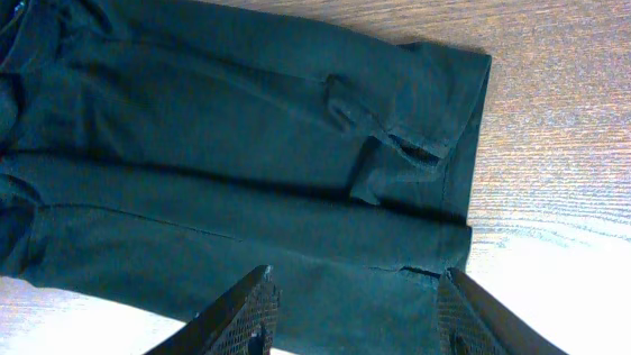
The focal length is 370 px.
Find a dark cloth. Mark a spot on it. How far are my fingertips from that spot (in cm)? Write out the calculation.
Where the fingertips would meet: pixel (355, 285), depth: about 9.5 cm
Dark cloth: pixel (232, 139), depth: about 31.7 cm
Ahead = object depth - fingertip depth = 31.7 - 9.5 = 22.2 cm
Right of the fingertips: about -10.7 cm
Down from the fingertips: about -4.5 cm
Straight-line distance = sqrt(ahead^2 + right^2 + down^2) = sqrt(22.2^2 + (-10.7)^2 + (-4.5)^2) = 25.1 cm
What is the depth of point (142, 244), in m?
0.336
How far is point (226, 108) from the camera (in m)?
0.319
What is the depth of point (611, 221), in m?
0.249
